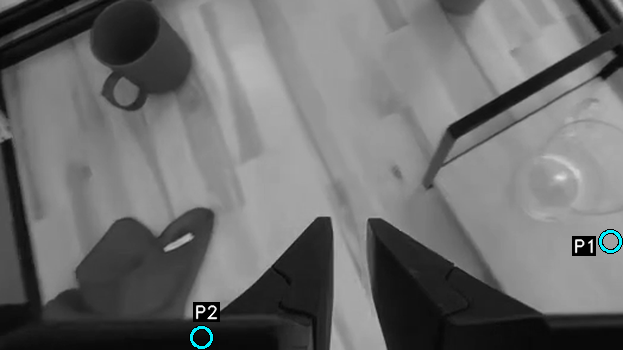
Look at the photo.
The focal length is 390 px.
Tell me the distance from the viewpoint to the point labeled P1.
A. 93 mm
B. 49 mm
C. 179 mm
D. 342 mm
D
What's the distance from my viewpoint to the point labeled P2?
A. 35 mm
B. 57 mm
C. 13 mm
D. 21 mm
A
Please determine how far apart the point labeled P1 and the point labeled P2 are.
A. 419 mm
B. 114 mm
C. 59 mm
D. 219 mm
A
